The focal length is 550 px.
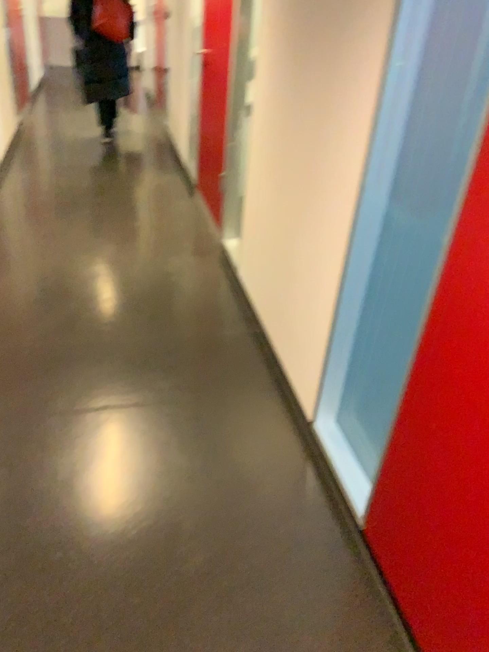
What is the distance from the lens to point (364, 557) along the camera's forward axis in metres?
1.67

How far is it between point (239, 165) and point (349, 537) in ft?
6.40

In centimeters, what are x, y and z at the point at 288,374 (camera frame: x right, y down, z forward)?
(18, 23, 226)

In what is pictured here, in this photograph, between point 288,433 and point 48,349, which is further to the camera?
point 48,349

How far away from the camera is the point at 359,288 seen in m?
1.75

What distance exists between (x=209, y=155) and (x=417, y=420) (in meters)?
2.75

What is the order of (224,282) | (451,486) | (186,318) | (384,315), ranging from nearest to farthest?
(451,486), (384,315), (186,318), (224,282)

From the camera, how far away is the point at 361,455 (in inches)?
69.2

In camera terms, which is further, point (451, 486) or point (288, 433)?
point (288, 433)

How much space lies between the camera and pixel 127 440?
2.03 meters

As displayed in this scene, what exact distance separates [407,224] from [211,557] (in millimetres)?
1139

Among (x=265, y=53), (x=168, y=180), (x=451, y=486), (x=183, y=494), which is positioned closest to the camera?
(x=451, y=486)

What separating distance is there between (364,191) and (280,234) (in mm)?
714

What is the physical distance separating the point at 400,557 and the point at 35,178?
417 centimetres

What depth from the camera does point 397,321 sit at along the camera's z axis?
1.58 m

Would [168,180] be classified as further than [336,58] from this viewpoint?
Yes

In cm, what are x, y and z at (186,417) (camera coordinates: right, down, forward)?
(-23, 39, 217)

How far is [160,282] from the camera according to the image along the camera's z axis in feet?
10.2

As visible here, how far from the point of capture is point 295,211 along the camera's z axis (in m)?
2.09

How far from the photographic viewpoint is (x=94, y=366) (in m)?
2.40

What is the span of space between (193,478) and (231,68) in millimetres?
2280

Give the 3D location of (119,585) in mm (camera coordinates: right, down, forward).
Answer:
(-350, 755, 1545)

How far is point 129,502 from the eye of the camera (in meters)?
1.79
